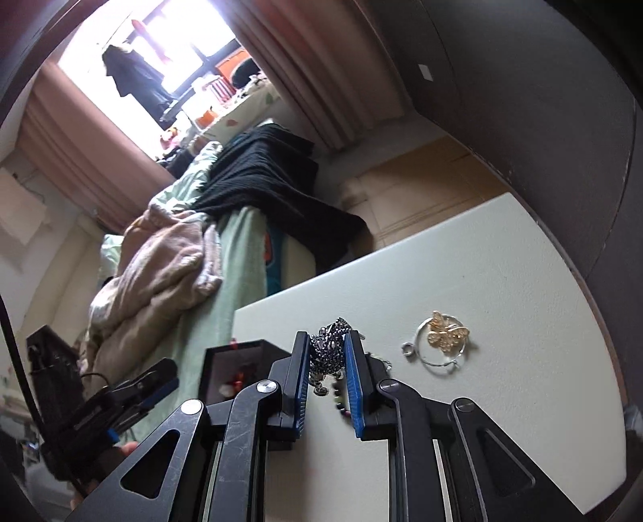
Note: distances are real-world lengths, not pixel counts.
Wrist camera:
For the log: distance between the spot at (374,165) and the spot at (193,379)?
From the spot at (374,165) to the spot at (193,379) it is 122.2 cm.

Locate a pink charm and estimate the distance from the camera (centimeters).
This photo doesn't show any pink charm.

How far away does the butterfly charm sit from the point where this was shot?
The estimated depth of the butterfly charm from the camera is 20.5 cm.

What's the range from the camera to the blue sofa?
I'd need a view that shows the blue sofa, and this one doesn't.

